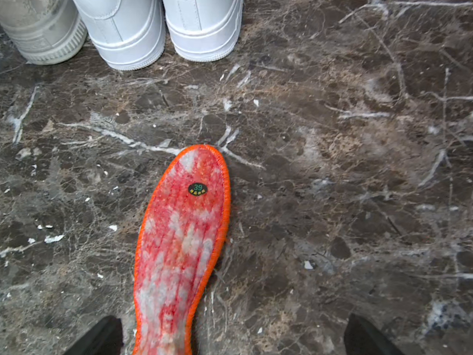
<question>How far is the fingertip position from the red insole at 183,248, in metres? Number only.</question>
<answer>0.116</answer>
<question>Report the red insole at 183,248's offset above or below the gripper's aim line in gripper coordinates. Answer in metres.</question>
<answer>0.047 down</answer>
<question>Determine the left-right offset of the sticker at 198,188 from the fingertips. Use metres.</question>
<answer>0.032 left</answer>
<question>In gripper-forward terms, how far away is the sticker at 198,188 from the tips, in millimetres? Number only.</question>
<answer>141</answer>
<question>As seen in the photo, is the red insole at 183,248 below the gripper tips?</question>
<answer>no</answer>
